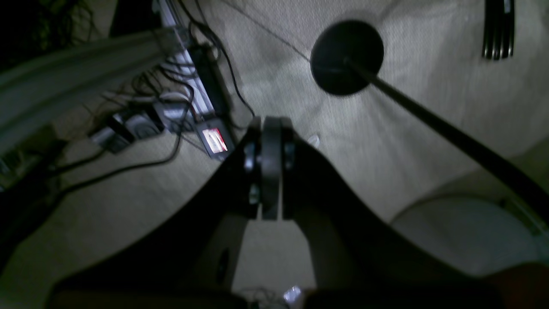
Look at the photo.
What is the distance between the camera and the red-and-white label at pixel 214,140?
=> ~0.752 m.
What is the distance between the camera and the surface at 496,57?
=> ~0.687 m.
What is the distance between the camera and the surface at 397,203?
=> ~1.035 m.
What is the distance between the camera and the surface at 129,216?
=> ~1.013 m.
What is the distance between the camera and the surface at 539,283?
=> ~0.688 m.
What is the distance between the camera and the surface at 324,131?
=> ~0.838 m.
